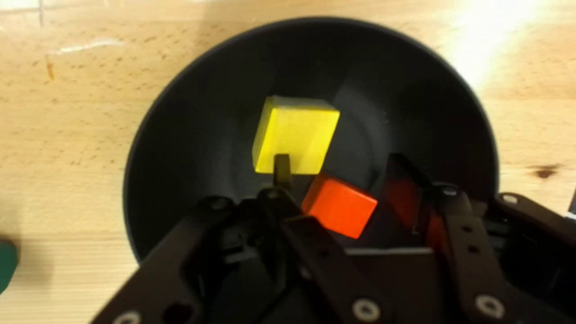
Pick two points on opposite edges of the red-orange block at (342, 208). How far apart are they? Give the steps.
Real size ≈ 4.0 cm
Opposite edges: (308, 191), (367, 220)
Apparent size = √((367 - 308)² + (220 - 191)²) = 66 px
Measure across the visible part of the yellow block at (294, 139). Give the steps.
Real size ≈ 3.8 cm
Opposite edges: (292, 172), (298, 98)
Apparent size = √((298 - 292)² + (172 - 98)²) = 74 px
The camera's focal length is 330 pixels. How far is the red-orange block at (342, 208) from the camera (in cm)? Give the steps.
Depth = focal length × real size / apparent size = 330 × 4.0 / 66 = 20.0 cm
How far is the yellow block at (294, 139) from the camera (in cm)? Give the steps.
Depth = focal length × real size / apparent size = 330 × 3.8 / 74 = 16.9 cm
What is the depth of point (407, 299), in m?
0.08
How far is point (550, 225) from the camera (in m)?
0.10
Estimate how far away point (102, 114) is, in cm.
19.4
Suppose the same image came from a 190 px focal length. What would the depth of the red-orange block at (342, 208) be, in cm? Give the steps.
Depth = focal length × real size / apparent size = 190 × 4.0 / 66 = 11.5 cm
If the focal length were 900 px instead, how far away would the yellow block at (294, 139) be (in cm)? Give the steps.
Depth = focal length × real size / apparent size = 900 × 3.8 / 74 = 46.2 cm
